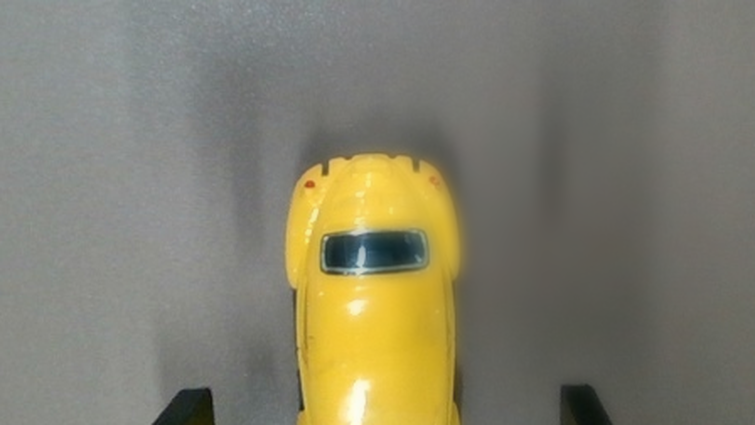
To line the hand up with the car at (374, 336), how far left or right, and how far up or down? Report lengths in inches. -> left 0.1, up 0.6
